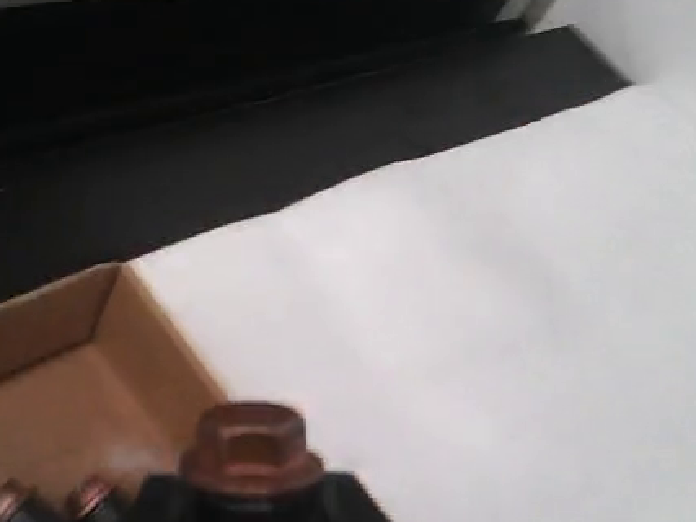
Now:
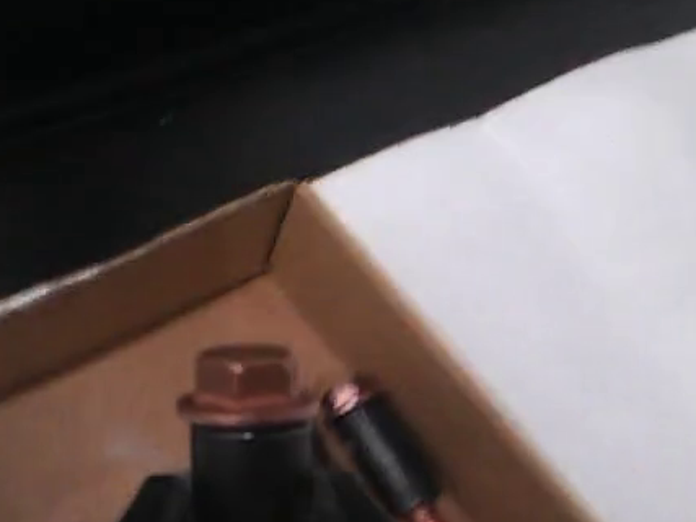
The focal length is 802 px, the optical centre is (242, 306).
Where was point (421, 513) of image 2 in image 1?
hidden
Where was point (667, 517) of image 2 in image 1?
hidden
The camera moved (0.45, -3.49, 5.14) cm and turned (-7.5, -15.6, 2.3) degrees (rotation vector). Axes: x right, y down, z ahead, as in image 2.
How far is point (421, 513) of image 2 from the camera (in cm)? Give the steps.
Same point in image 1: hidden, so can't triangulate
Estimated depth ~ 24.9 cm
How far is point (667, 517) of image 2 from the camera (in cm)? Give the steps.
Same point in image 1: hidden, so can't triangulate
Estimated depth ~ 26.6 cm
